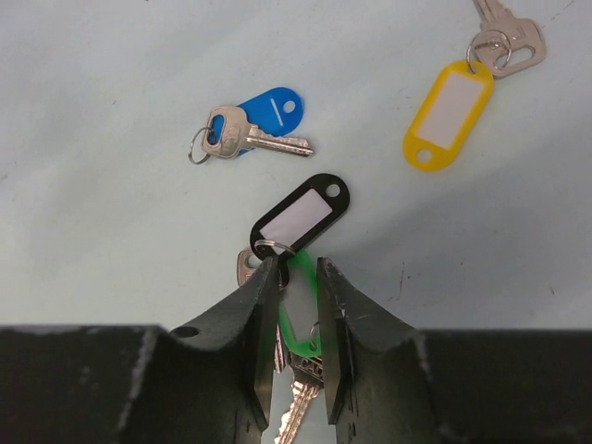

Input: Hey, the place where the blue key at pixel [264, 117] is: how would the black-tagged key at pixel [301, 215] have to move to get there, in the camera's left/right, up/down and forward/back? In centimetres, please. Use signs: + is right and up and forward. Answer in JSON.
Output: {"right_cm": -1.7, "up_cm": 4.5, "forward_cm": 1.0}
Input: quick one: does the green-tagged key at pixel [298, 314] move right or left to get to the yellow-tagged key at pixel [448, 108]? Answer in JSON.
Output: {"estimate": "right"}
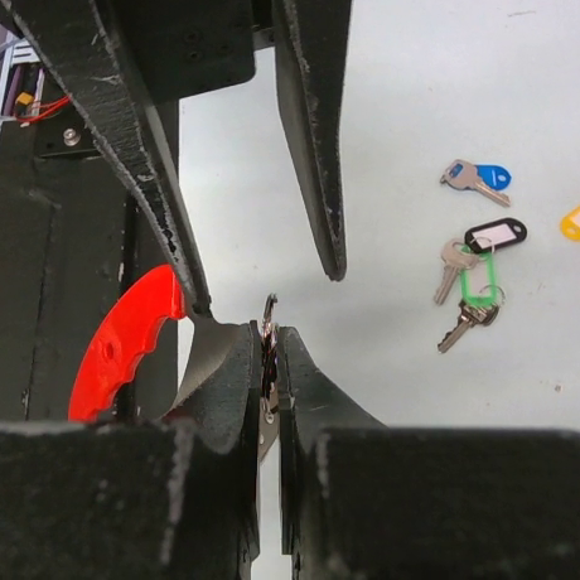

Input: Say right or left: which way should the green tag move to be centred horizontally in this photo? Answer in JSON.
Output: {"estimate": "left"}
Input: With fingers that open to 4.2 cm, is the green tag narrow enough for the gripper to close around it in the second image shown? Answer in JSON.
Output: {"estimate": true}
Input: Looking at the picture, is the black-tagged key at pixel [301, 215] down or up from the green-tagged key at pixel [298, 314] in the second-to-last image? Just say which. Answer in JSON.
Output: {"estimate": "up"}
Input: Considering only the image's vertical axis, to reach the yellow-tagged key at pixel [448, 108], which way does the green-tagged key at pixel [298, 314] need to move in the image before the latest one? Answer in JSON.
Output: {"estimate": "up"}
